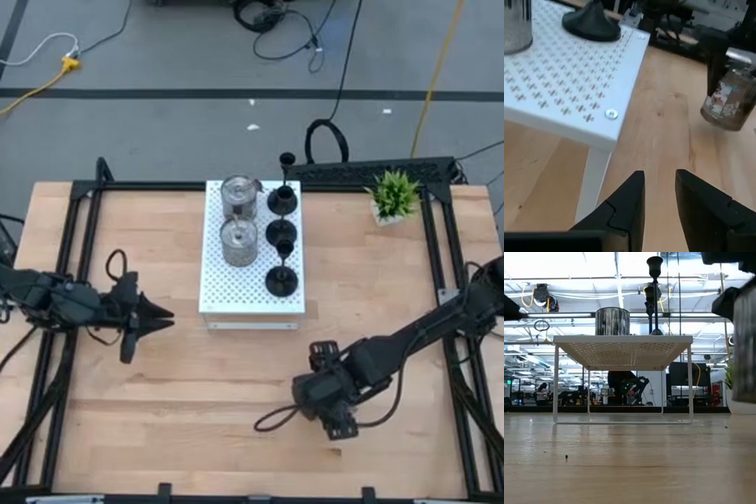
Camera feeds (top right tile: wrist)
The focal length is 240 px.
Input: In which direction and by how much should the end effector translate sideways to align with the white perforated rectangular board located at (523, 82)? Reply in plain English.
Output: Just about 0.092 m to the left.
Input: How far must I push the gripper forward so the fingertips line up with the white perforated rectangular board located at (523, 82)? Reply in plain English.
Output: Roughly 0.081 m ahead of the tips.
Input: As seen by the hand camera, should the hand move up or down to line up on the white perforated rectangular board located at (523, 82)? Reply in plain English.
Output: Move the hand up.
